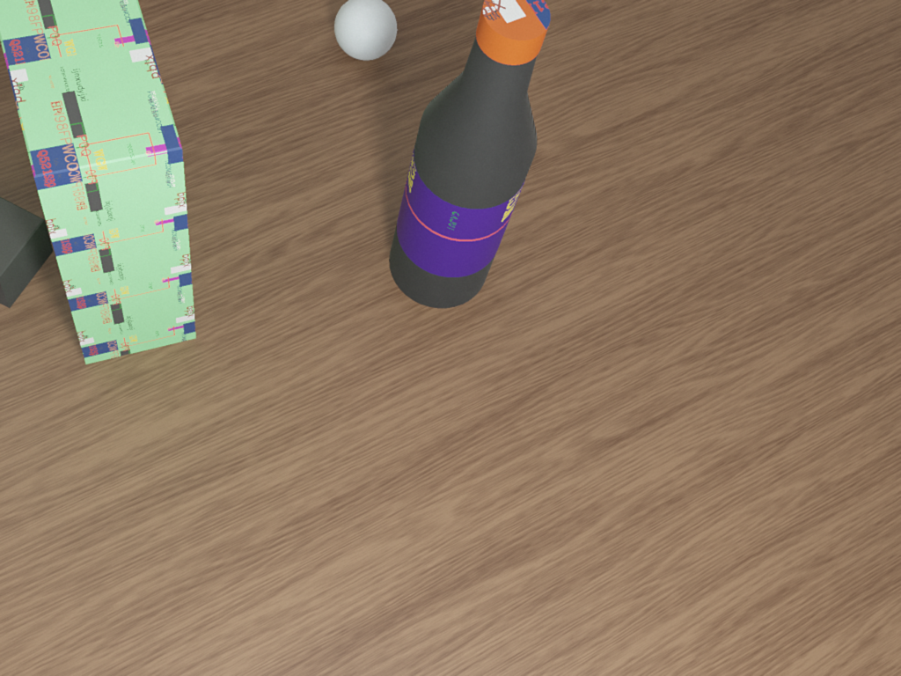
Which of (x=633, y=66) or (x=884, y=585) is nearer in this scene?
(x=884, y=585)

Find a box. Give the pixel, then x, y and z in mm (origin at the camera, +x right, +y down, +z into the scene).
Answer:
(104,169), at (-146, -71, 514)

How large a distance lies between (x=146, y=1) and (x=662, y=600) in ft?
1.606

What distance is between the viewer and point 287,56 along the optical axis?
0.784 meters

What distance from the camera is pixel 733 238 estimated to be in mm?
779

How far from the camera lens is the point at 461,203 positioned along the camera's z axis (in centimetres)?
61.9

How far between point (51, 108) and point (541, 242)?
33.0 centimetres

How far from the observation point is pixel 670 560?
2.237ft

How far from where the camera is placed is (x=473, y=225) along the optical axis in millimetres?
638

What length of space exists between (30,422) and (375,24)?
316 mm

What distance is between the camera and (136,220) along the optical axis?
0.559 meters

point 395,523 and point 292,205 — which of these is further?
point 292,205

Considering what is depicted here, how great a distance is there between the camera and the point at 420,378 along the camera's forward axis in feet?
2.311

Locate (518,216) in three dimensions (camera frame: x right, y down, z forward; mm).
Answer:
(42, -75, 761)

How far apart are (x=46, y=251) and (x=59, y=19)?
0.188 m

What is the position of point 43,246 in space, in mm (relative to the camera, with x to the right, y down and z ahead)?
(-228, -51, 685)

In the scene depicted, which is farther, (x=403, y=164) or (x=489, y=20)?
(x=403, y=164)

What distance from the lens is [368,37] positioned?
2.498 feet
